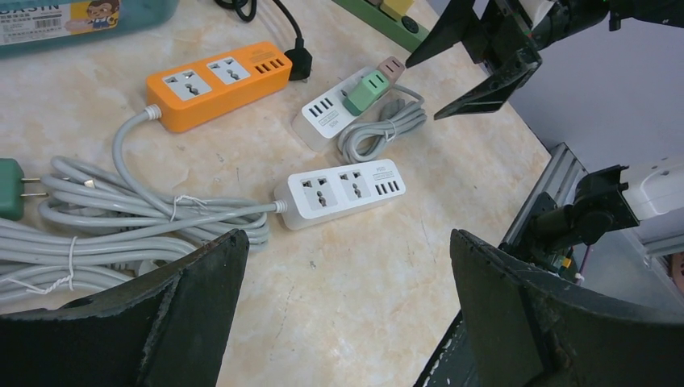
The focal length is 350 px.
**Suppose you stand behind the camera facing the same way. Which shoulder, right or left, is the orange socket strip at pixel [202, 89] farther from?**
right

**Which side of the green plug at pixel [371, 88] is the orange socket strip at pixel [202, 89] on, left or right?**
left

